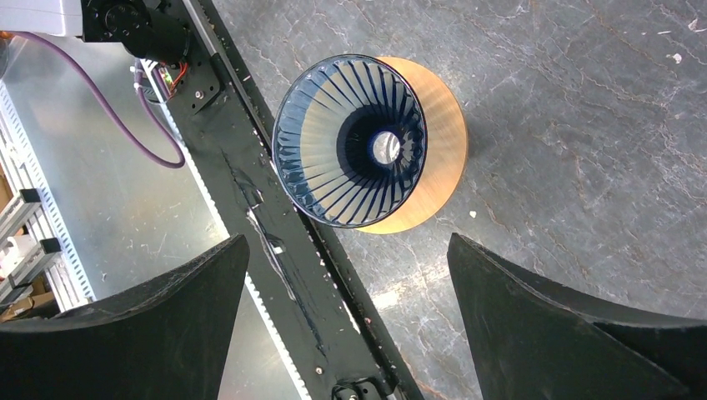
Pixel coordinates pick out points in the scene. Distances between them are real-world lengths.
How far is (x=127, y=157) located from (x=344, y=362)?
18.18 inches

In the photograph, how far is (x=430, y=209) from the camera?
0.235m

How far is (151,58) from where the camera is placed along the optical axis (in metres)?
0.459

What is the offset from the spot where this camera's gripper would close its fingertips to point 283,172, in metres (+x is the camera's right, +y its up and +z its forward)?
(-0.040, 0.035, 0.072)

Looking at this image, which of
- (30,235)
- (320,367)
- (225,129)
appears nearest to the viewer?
(320,367)

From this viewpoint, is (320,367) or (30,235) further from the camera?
(30,235)

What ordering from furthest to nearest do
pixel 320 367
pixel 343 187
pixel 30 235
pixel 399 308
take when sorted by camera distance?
pixel 30 235, pixel 320 367, pixel 399 308, pixel 343 187

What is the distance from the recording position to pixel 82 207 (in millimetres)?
635

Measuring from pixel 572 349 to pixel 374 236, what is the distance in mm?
345

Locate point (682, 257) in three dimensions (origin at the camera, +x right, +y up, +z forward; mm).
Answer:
(276, -47, 297)

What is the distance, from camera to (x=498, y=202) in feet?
1.157

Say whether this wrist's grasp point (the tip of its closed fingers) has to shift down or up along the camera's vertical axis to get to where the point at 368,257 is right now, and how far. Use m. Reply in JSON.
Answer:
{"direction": "down", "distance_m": 0.047}

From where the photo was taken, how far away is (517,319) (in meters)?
0.089

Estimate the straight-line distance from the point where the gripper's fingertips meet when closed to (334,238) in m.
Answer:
0.294

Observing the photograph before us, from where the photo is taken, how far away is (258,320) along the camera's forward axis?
49.1cm

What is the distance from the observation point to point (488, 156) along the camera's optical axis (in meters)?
0.352

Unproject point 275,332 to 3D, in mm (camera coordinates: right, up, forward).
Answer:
(-103, -177, 481)

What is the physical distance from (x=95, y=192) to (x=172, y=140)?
8.48 inches

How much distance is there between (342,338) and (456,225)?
199 mm

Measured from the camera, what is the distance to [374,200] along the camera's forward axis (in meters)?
0.223

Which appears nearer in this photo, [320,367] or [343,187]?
[343,187]

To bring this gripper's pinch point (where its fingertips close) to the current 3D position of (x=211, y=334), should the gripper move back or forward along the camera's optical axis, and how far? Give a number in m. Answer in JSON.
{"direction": "back", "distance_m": 0.039}

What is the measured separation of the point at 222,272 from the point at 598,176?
33.1cm

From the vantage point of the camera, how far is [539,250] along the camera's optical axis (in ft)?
1.121

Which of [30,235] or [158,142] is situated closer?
[158,142]

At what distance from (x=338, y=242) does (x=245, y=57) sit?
26.6 centimetres

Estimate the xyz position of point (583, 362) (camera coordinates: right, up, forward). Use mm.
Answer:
(42, -29, 64)
